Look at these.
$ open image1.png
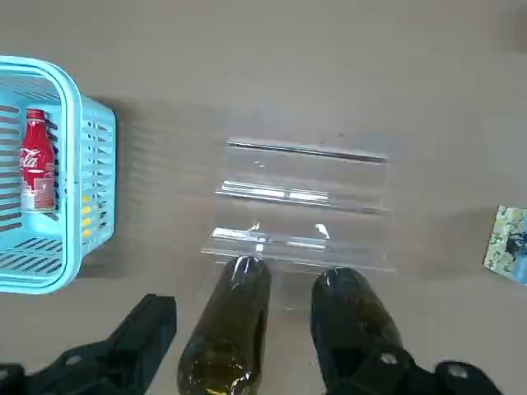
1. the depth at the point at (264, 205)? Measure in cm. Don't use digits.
sixty centimetres
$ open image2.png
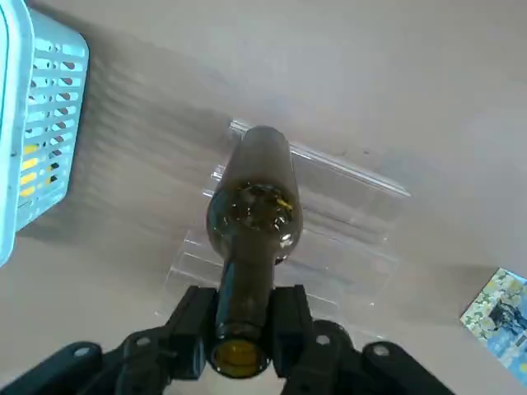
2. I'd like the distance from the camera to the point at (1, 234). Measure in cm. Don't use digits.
thirty-three centimetres
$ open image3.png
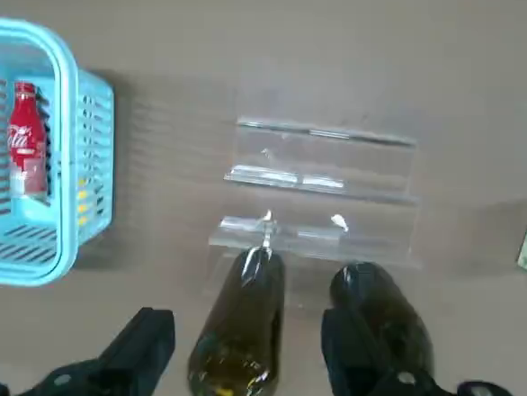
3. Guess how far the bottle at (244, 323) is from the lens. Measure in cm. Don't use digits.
twenty-eight centimetres
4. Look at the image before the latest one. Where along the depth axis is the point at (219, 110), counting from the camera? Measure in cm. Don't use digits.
forty-six centimetres
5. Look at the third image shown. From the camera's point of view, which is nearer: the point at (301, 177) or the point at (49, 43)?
the point at (49, 43)
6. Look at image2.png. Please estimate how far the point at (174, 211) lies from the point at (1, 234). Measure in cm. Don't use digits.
twenty-two centimetres
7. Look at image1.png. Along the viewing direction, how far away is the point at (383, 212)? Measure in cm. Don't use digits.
sixty centimetres
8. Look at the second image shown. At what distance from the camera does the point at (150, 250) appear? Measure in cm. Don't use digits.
fifty-four centimetres
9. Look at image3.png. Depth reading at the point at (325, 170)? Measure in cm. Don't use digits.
fifty-nine centimetres
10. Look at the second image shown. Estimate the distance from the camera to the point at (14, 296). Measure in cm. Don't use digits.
fifty-seven centimetres
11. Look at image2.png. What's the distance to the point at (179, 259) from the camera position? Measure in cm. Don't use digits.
fifty-four centimetres
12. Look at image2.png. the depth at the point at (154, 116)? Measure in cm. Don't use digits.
forty-six centimetres
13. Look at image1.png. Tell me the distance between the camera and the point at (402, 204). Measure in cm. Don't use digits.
fifty-nine centimetres
